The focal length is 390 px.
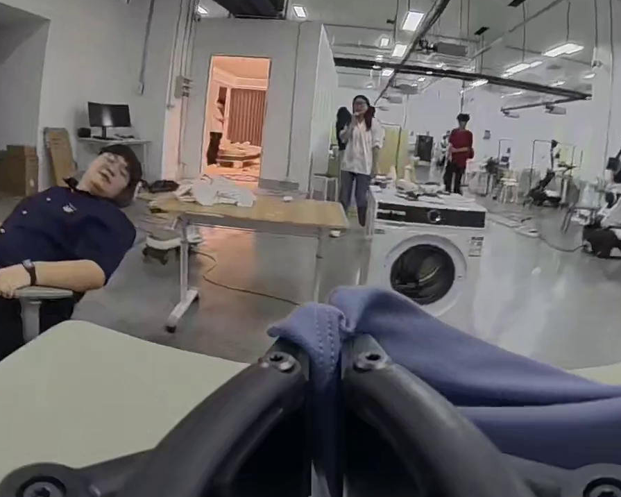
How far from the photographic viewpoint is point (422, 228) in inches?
76.43

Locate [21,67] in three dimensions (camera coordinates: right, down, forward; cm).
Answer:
(-402.8, -221.5, 403.1)

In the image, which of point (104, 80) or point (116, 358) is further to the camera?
point (104, 80)

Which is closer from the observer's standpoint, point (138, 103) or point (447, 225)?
point (447, 225)

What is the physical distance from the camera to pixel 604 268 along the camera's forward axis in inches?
143.22

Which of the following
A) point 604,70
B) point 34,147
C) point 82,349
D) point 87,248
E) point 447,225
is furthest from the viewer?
point 604,70

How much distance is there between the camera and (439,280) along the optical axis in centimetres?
210.8

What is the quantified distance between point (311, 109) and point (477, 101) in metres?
3.781

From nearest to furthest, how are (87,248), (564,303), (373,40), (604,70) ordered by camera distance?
(87,248)
(564,303)
(604,70)
(373,40)

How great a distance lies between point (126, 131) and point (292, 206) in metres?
4.718

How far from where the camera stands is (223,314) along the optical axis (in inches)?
95.95

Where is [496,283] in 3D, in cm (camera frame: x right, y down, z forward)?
(163.3, 36.6, 326.2)

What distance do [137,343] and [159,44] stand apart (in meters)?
6.345

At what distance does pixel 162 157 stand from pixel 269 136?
193.0cm

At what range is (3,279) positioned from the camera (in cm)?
89.4

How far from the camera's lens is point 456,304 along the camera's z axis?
206.1 cm

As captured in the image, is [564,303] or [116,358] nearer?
[116,358]

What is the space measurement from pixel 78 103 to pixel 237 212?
4.592 meters

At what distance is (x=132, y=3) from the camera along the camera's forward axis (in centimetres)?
545.6

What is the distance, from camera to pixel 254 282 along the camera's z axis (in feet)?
9.759

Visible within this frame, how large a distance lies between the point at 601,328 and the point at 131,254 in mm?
3740

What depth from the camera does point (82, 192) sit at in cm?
138.9

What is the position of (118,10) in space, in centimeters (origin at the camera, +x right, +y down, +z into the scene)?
(-323.0, -371.9, 510.2)
